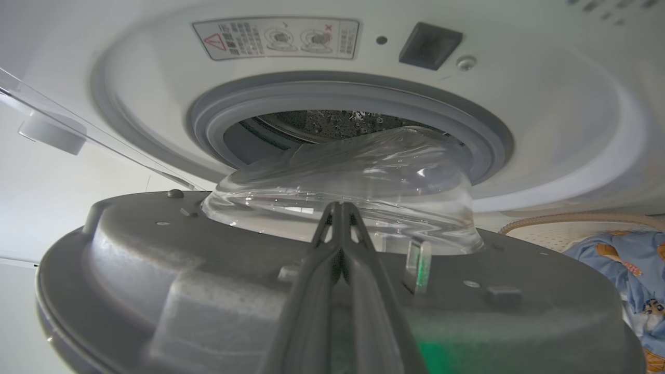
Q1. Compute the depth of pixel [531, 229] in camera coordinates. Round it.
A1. Estimated at 35 centimeters.

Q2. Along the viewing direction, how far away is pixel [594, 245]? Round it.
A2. About 32 centimeters from the camera.

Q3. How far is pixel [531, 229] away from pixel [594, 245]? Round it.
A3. It's about 7 centimeters.

